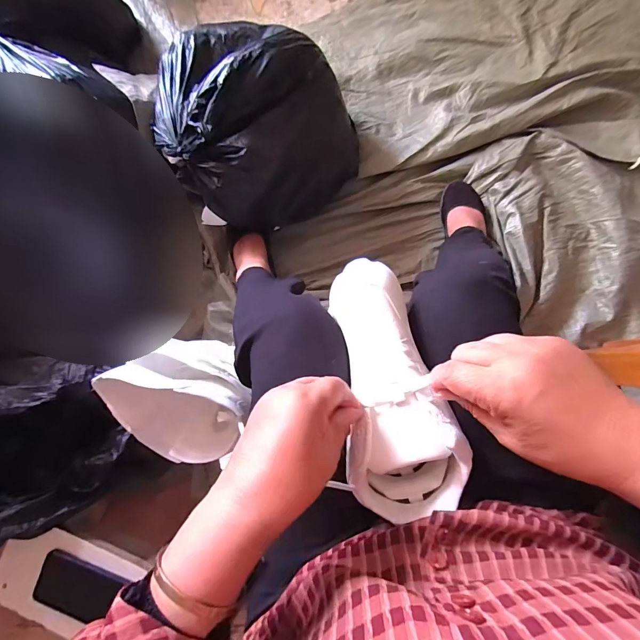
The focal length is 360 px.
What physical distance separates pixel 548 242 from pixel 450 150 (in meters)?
0.290

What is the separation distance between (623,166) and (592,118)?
0.425 feet

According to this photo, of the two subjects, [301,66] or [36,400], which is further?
[301,66]

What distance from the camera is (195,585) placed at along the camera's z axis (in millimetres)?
215

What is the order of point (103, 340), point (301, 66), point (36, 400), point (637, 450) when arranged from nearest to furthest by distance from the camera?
point (637, 450)
point (36, 400)
point (301, 66)
point (103, 340)

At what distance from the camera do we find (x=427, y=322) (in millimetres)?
358

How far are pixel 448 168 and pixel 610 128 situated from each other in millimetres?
348

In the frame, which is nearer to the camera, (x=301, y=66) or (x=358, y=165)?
(x=301, y=66)

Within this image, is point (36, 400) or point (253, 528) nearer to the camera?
point (253, 528)

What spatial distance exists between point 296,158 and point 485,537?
69.1 cm

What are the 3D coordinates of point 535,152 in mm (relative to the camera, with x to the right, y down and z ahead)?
(476, -370, 803)

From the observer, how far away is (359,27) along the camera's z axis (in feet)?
2.975

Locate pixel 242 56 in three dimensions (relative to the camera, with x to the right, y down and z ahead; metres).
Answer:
(-0.131, -0.444, 0.614)

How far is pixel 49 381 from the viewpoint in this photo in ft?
2.017

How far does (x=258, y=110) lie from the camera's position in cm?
64.6

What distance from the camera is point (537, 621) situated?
0.598 feet

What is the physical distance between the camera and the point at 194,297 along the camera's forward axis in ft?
2.753

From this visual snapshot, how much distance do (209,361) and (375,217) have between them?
484mm

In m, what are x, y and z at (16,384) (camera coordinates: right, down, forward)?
(-0.513, 0.110, 0.617)

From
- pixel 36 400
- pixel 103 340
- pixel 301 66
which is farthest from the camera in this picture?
pixel 103 340

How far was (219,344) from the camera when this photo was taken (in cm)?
64.0

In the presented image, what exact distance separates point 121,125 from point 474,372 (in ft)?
2.626

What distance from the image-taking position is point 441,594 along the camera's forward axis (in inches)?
8.68
